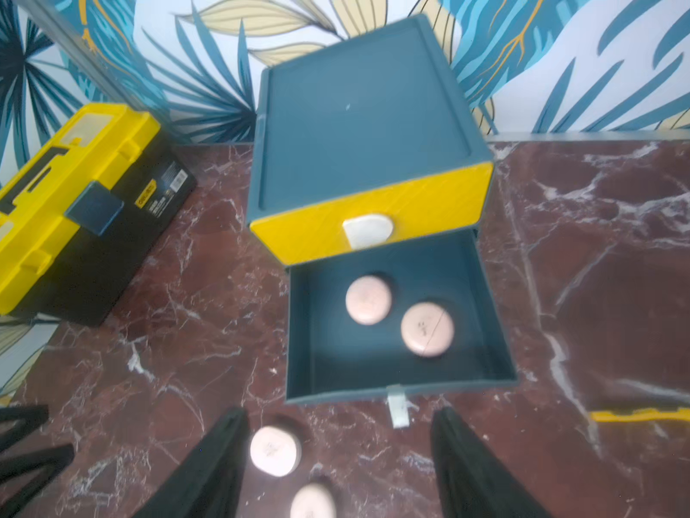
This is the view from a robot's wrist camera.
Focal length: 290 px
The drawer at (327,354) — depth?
314 mm
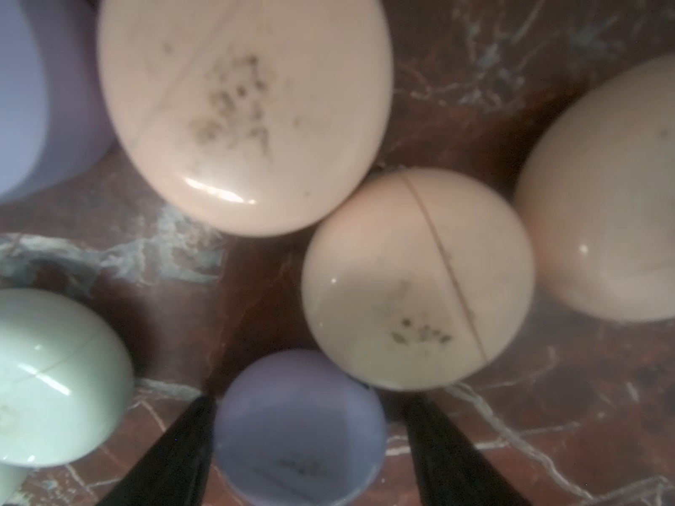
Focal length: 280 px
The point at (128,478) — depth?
59 mm
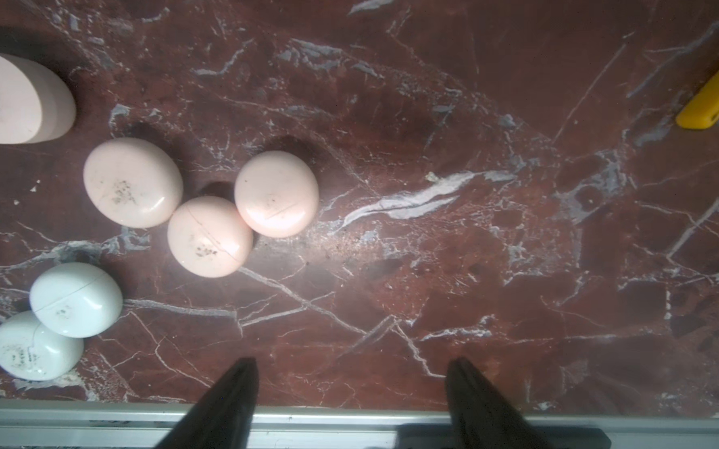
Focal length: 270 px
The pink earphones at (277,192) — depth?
154 mm
